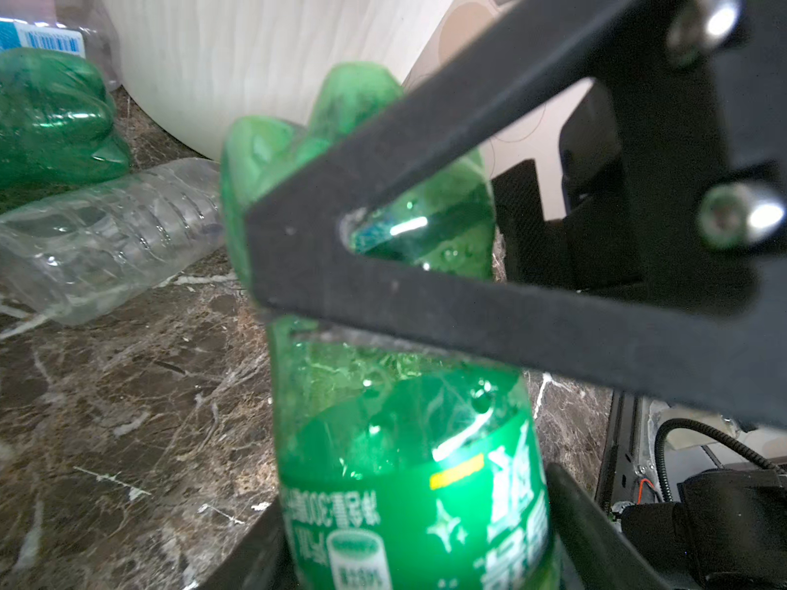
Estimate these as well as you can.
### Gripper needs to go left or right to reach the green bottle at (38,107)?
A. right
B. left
B

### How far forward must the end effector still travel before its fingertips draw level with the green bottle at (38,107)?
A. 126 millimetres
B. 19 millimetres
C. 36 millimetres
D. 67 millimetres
A

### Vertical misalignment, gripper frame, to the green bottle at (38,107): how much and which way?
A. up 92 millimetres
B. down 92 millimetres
A

